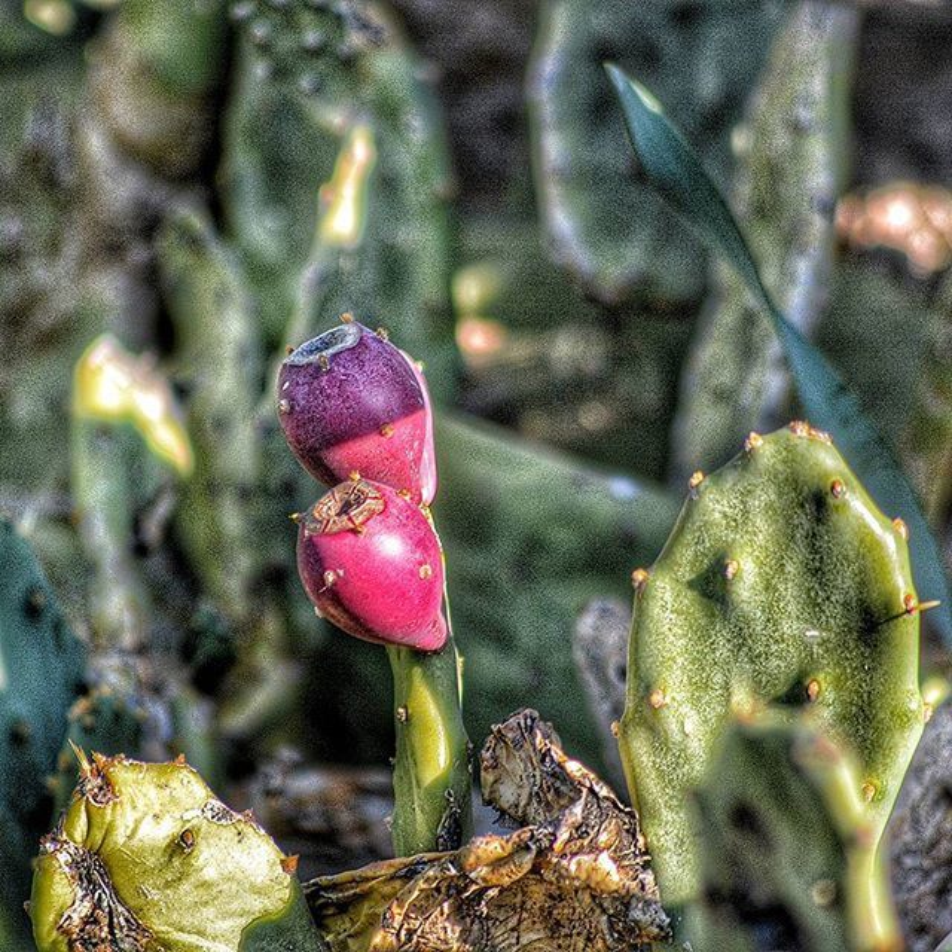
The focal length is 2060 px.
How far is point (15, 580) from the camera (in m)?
0.708
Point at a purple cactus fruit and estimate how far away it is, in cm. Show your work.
Location: (357, 411)
Endpoints: (301, 345), (432, 500)
Size in pixels = √((432 - 301)² + (500 - 345)²) = 203 px
Real size ≈ 5.8 cm
Distance from the camera = focal length × real size / size in pixels = 2060 × 5.8 / 203 = 58.9 cm
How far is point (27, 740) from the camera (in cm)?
68.9
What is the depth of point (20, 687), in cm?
69.7
